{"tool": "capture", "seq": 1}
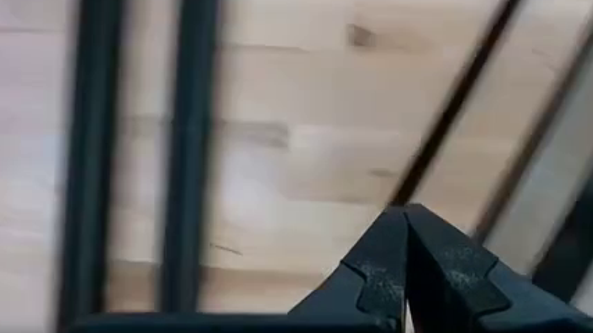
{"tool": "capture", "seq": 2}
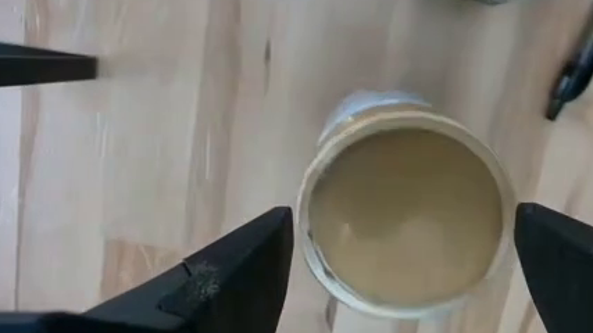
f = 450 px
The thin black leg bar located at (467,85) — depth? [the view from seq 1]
roughly 11 inches
